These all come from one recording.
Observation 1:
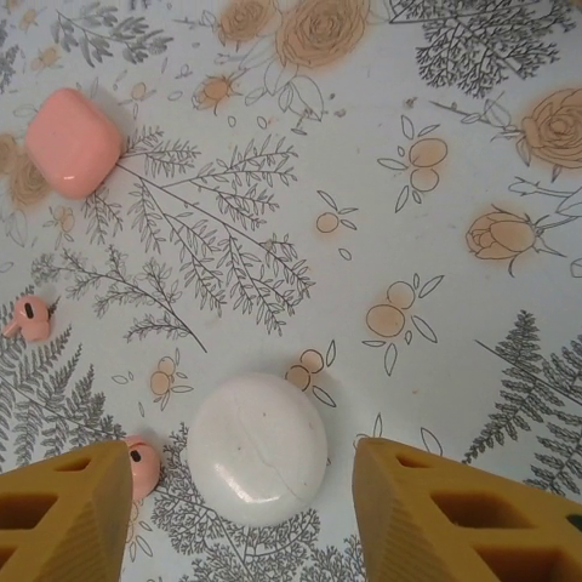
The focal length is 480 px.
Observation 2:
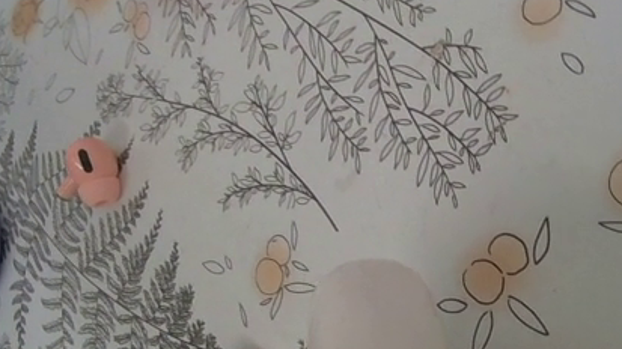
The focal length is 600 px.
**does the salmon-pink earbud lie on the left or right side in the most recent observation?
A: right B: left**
B

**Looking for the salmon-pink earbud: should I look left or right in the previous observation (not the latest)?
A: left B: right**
A

